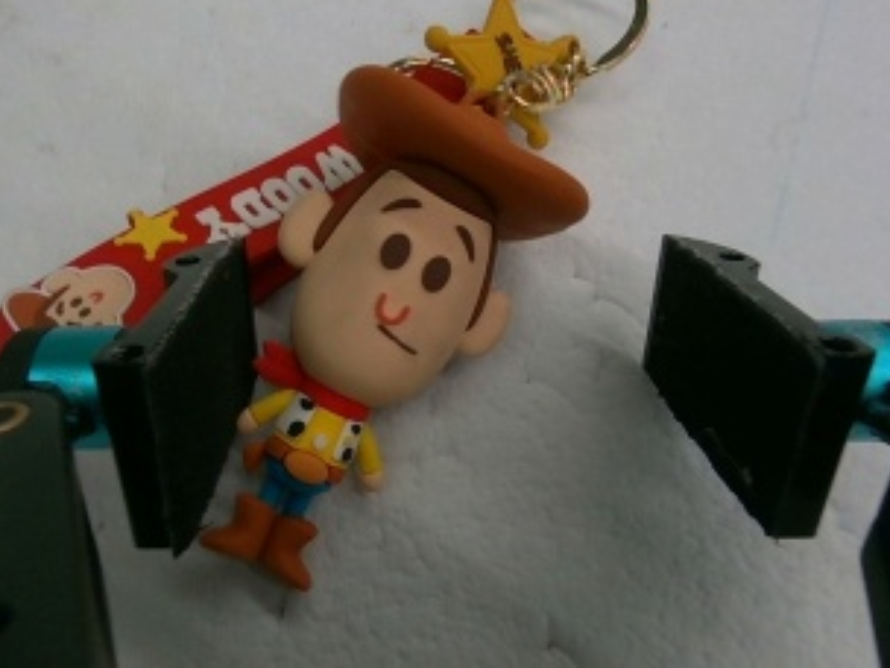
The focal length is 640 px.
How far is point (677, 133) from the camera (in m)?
0.123
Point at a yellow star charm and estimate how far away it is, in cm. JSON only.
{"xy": [147, 235], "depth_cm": 10.1}
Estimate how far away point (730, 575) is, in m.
0.091
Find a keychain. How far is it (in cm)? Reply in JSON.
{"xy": [382, 209], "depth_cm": 8.3}
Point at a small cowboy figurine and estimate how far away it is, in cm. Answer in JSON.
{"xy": [399, 306], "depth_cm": 7.9}
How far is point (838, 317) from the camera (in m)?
0.108
